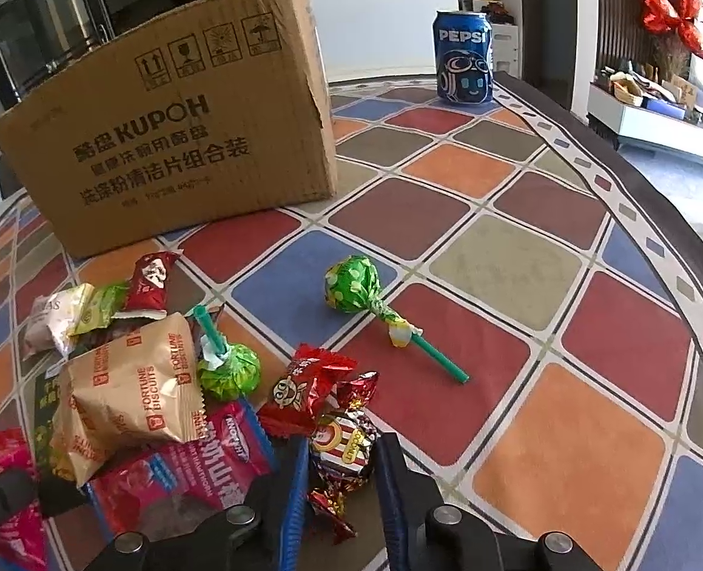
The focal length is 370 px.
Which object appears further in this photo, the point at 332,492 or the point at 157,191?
the point at 157,191

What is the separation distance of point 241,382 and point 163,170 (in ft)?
0.527

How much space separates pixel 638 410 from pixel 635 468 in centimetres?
2.7

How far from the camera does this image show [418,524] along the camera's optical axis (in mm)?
66

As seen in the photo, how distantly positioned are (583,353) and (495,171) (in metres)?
0.162

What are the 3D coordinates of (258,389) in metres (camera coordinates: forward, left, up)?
(0.151, 0.040, -0.044)

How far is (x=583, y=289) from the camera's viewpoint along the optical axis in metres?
0.167

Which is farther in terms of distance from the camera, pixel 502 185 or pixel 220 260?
pixel 502 185

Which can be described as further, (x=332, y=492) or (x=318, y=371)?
(x=318, y=371)

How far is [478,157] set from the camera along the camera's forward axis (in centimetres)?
27.3

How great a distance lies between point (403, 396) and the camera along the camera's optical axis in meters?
0.141

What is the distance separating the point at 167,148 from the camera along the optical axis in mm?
204

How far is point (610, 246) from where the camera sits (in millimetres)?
188

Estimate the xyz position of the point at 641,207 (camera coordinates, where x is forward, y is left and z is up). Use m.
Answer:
(0.215, -0.216, 0.069)

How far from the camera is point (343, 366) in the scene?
0.436ft

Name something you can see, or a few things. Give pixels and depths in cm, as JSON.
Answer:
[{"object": "checkered worktop", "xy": [568, 442], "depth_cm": 11.5}, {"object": "striped foil candy", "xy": [341, 448], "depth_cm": 10.6}]

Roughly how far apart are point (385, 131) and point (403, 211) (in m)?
0.140

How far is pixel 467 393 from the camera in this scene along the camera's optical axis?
137 mm
